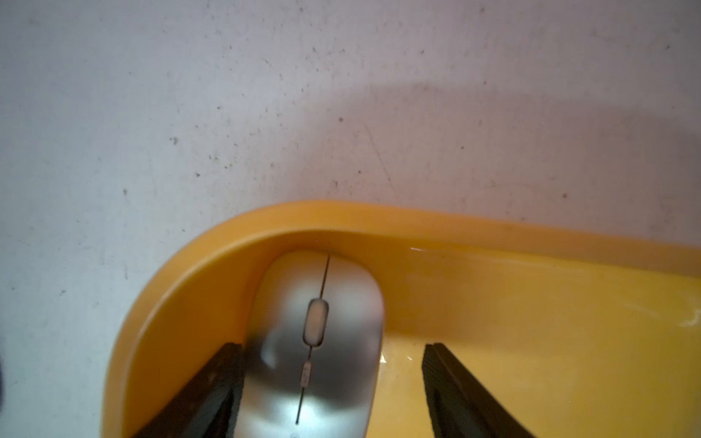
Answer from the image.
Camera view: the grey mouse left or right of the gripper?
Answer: left
